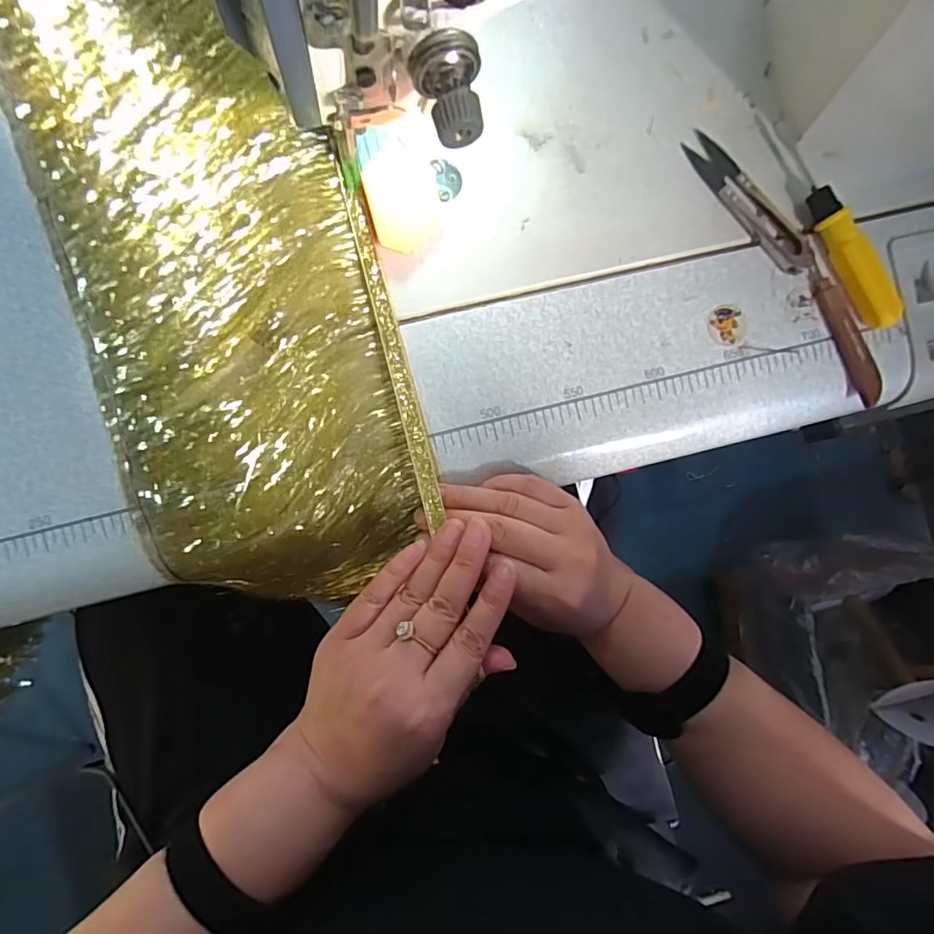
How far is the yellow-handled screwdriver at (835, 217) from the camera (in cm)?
31.8
